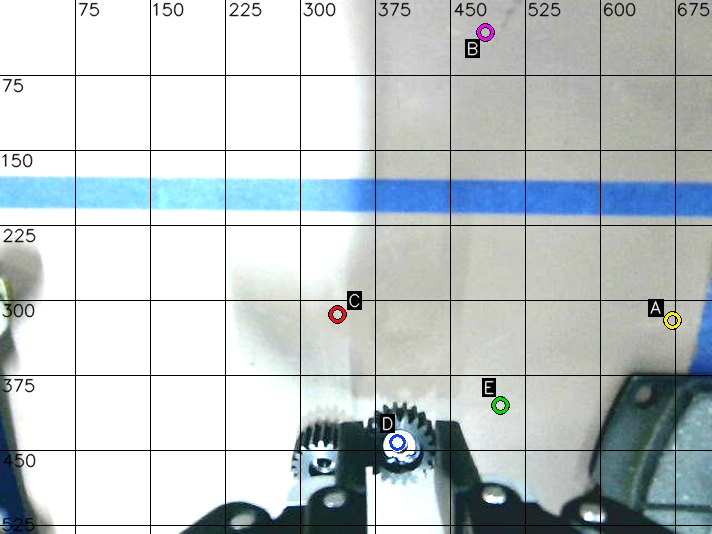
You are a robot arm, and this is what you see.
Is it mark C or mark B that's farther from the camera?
mark C
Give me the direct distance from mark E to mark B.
about 11.5 cm
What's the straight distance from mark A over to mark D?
about 9.4 cm
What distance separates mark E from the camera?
about 17.2 cm
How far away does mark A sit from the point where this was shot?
about 16.2 cm
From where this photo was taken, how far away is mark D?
about 15.4 cm
